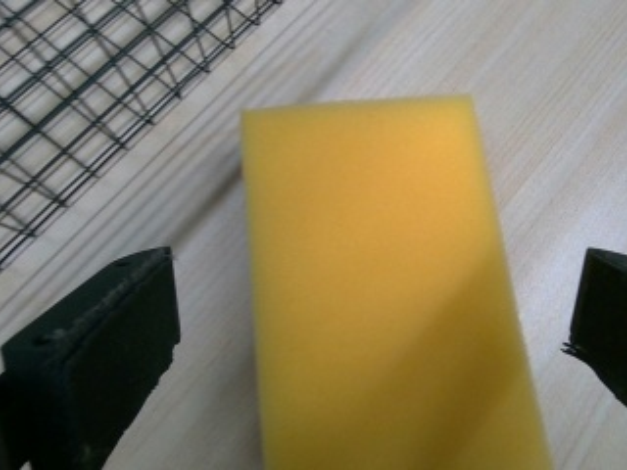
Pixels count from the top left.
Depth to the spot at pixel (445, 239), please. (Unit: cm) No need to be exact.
11cm
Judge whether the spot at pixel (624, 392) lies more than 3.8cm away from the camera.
yes
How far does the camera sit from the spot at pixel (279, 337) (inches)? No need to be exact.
4in
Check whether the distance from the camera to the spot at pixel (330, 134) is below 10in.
yes
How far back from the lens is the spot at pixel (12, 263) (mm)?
141mm
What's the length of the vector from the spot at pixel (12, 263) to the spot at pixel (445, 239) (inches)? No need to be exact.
5in
